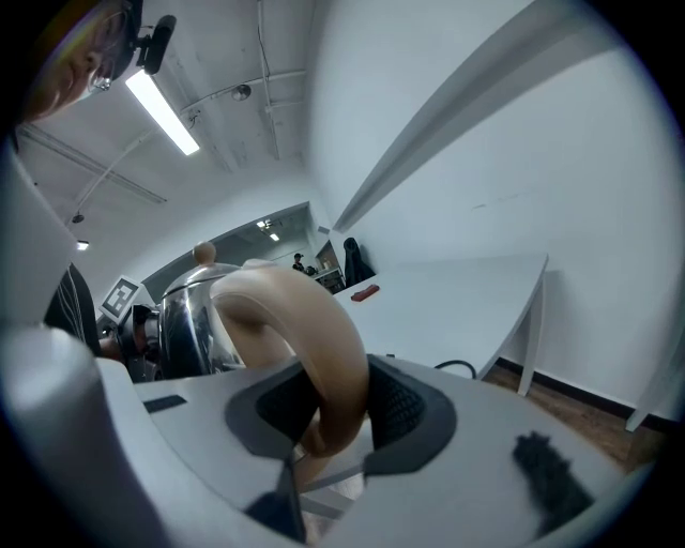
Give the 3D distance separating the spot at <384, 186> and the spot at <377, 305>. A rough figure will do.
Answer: It comes to 106 centimeters.
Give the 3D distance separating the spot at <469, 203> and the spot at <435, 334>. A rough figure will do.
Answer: It comes to 72 centimeters.
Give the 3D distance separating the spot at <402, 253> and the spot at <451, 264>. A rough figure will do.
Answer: It comes to 69 centimeters.
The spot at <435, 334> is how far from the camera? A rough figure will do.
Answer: Depth: 33 centimeters.
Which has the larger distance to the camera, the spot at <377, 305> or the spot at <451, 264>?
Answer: The spot at <451, 264> lies farther out.
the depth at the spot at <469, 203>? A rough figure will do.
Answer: Roughly 66 centimeters.
